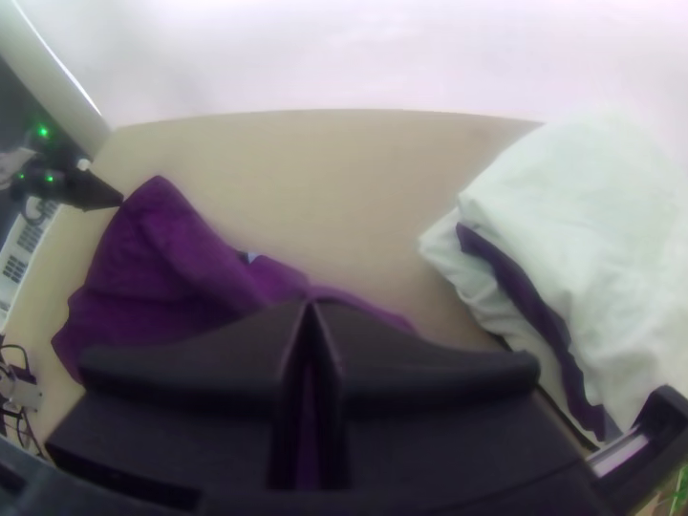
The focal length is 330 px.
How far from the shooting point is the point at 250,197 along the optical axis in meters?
0.45

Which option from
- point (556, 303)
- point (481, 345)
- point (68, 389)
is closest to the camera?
point (556, 303)

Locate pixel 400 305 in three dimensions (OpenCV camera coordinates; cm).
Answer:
(5.8, 4.9, 33.2)

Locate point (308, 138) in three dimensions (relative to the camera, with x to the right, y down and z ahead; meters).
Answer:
(-0.053, -0.183, 0.476)

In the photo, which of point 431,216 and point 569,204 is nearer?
point 569,204

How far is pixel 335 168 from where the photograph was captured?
1.428ft

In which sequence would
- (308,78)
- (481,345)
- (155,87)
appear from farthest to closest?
(155,87)
(308,78)
(481,345)

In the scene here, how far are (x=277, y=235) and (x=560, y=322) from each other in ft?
1.08

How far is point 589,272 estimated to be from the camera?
174 millimetres

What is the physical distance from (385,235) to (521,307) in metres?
0.17

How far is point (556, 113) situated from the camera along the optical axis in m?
0.43

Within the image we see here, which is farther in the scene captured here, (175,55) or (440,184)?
(175,55)

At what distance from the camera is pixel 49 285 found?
492 millimetres

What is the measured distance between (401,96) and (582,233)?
1.478ft

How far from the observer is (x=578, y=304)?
0.565ft

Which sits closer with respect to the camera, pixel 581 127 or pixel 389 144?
pixel 581 127

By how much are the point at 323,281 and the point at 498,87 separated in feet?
1.38

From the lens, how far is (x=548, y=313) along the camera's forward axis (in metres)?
0.23

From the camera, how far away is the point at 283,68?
559 millimetres

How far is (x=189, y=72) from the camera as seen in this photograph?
627 millimetres

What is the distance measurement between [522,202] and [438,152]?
0.708 feet

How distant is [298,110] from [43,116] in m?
1.58

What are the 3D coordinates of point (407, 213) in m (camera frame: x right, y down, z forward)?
(0.075, -0.051, 0.377)
